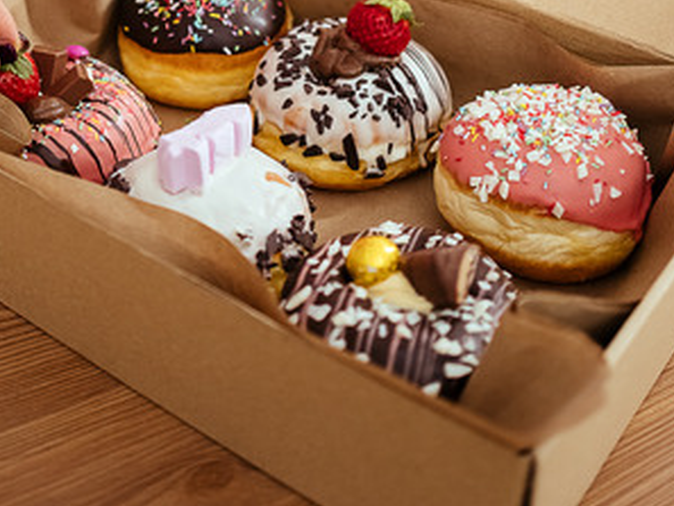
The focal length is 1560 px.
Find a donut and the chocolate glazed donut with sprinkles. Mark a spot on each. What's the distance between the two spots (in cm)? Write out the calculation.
Donut: at (402, 302), depth ≈ 57.2 cm
Chocolate glazed donut with sprinkles: at (198, 28), depth ≈ 74.2 cm
Difference across the image ≈ 13.1 cm
Depth difference = 74.2 − 57.2 = 17.0 cm
Total distance = √(difference across the image² + depth difference²) = √(13.1² + 17.0²) = 21.5 cm
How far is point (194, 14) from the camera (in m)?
0.744
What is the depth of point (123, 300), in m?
0.547
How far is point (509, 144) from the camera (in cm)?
67.1
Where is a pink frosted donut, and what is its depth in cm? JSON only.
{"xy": [545, 180], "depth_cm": 65.9}
